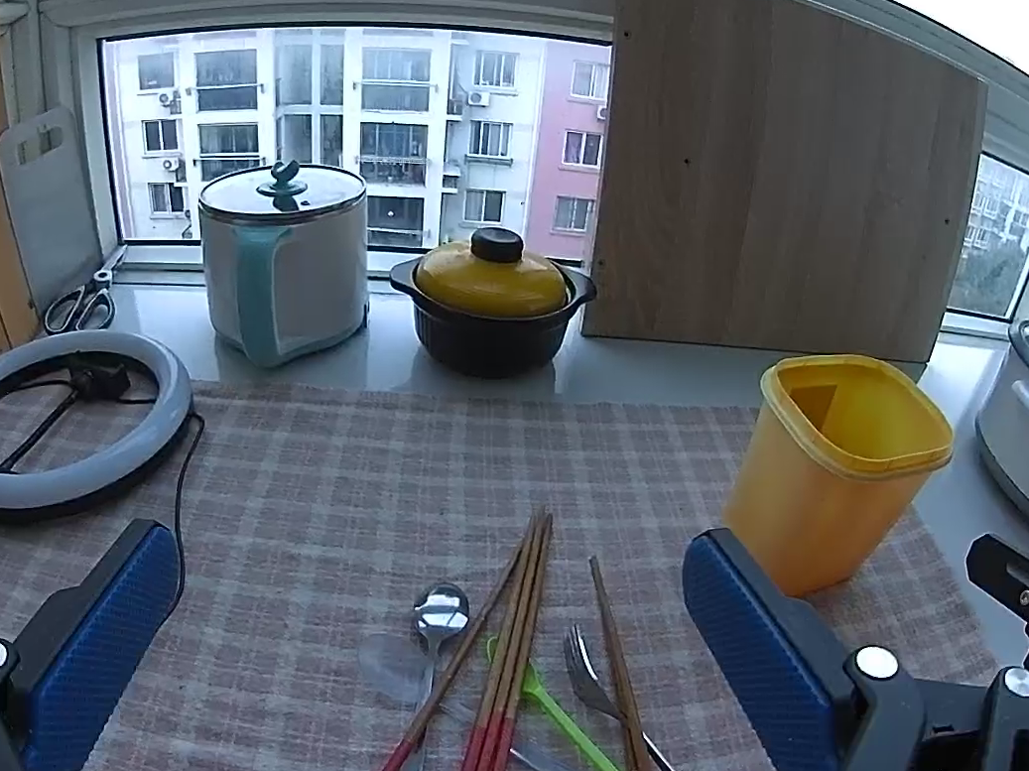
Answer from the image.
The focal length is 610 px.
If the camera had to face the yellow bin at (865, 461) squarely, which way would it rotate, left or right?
right
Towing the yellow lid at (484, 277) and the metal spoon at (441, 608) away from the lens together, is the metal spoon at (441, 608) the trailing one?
yes
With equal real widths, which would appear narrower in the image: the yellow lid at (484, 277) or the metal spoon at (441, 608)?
the yellow lid
